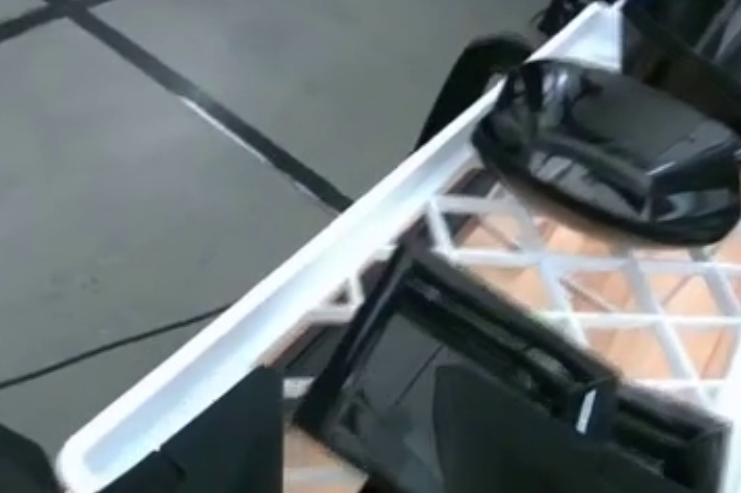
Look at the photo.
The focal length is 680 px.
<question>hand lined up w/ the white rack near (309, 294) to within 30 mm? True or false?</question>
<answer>True.</answer>
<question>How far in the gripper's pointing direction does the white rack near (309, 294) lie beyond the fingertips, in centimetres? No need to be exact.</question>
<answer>8 cm.</answer>
